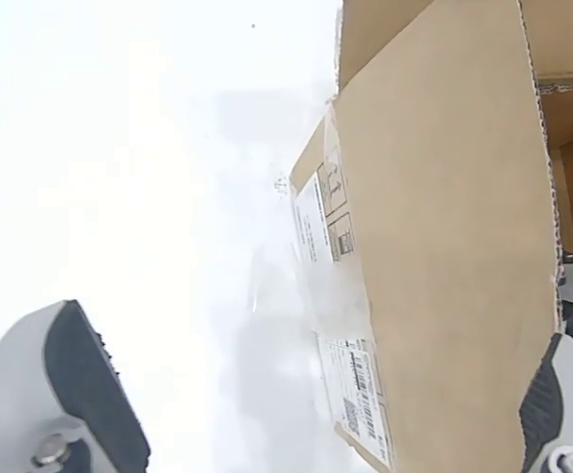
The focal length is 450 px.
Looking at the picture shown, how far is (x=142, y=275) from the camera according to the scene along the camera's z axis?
0.385m

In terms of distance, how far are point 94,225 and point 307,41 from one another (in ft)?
0.817

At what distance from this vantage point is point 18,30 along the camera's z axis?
399 mm

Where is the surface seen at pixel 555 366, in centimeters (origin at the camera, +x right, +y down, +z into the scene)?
(6.4, 3.0, 9.8)

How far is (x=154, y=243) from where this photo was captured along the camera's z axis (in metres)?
0.391

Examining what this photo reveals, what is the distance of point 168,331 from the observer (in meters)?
0.381

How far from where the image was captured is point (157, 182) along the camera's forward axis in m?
0.399

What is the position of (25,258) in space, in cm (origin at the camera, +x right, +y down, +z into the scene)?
(-20.8, 1.7, 37.2)

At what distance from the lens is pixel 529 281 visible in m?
0.126

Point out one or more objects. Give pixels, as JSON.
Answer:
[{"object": "box", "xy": [452, 190]}]

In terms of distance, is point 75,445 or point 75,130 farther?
point 75,130

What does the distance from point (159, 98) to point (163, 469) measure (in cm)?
31.5

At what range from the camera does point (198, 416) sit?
1.225 ft

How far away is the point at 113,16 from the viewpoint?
414mm

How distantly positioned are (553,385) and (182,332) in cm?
32.8

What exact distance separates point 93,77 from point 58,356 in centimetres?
35.9

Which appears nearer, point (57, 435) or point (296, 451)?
point (57, 435)

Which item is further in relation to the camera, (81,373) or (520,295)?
(520,295)
